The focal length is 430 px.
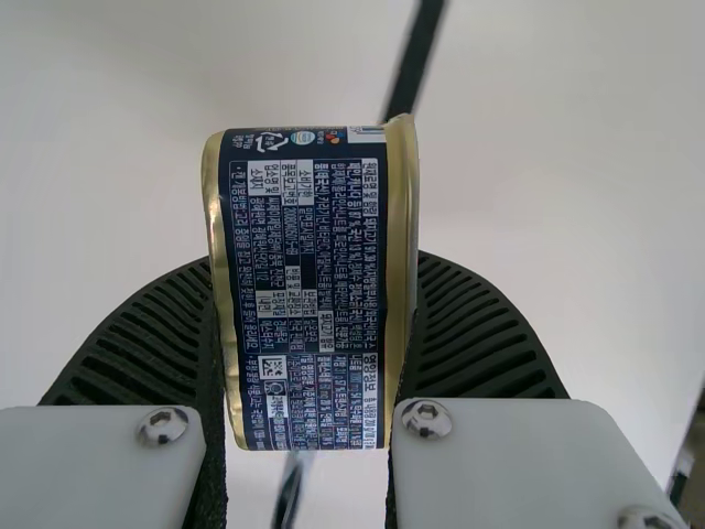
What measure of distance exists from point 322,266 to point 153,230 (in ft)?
0.689

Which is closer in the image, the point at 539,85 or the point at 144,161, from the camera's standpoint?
the point at 144,161

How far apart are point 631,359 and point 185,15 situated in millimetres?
405

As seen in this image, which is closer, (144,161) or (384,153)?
(384,153)

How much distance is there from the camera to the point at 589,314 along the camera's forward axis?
1.089ft

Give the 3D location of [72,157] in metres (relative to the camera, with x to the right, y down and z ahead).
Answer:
(-0.168, -0.064, 0.255)

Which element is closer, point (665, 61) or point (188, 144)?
point (188, 144)

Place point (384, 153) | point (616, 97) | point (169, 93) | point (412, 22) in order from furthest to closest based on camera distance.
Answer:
1. point (616, 97)
2. point (412, 22)
3. point (169, 93)
4. point (384, 153)

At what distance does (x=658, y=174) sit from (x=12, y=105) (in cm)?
44.1

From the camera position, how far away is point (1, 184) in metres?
0.250

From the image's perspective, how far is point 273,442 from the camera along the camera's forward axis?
10.8 cm

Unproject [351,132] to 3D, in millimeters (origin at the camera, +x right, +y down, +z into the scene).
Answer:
(0, -28, 92)

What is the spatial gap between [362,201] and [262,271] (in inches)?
1.05

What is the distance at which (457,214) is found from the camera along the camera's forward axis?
0.996 feet

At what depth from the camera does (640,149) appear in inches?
12.84

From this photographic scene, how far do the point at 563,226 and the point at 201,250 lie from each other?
258mm

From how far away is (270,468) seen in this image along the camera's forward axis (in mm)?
315

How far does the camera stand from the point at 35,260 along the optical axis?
0.845 feet

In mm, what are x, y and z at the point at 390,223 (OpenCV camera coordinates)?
(8, -9, 92)

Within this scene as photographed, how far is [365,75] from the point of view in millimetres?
282

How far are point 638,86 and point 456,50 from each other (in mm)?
147

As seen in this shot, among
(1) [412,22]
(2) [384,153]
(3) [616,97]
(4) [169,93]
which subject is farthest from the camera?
(3) [616,97]

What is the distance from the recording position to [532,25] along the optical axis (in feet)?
0.985
